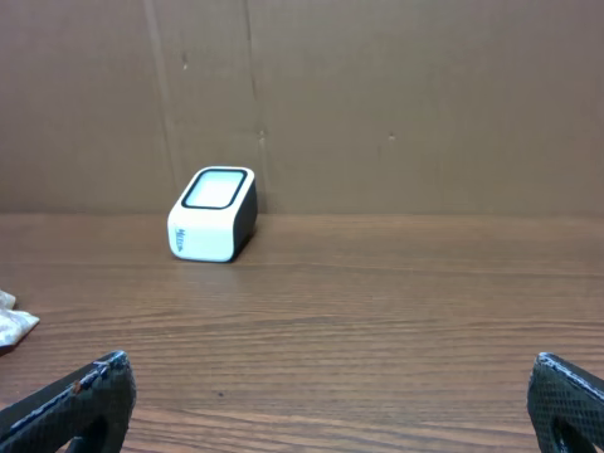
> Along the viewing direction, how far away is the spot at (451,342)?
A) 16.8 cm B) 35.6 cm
B
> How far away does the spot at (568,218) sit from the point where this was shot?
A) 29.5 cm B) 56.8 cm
B
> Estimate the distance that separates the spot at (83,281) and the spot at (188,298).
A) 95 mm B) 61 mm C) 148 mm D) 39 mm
C
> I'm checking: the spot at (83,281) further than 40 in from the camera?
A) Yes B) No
B
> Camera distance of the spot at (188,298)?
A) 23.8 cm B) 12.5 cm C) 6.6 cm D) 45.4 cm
D
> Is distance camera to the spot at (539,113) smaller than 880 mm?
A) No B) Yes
B
